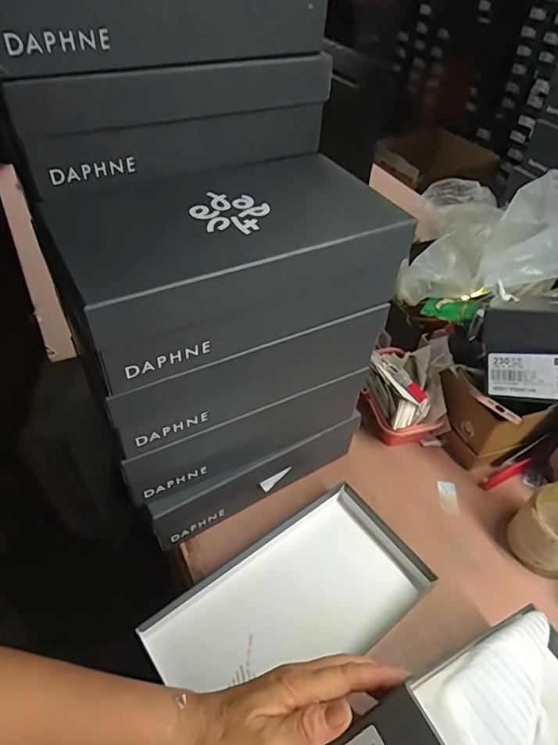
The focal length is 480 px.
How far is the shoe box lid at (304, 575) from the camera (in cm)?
54.7
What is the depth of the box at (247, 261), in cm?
46.6
